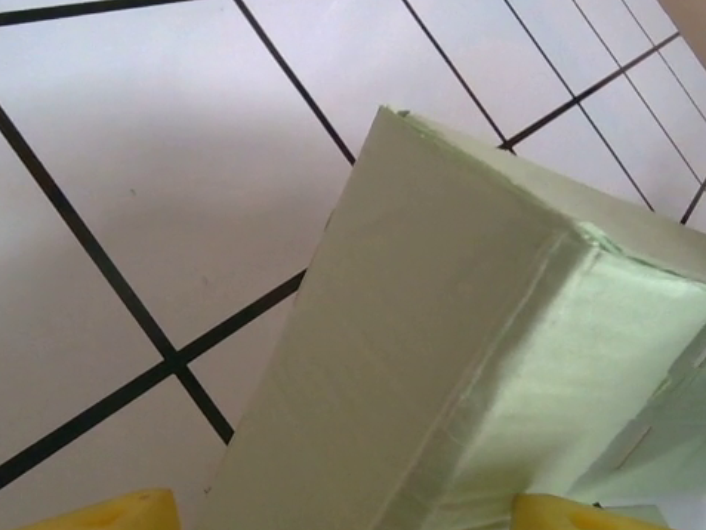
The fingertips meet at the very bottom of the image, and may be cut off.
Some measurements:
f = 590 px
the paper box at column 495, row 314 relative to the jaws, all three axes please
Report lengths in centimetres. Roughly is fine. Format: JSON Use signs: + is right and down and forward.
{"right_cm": 2, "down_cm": -4, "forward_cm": -1}
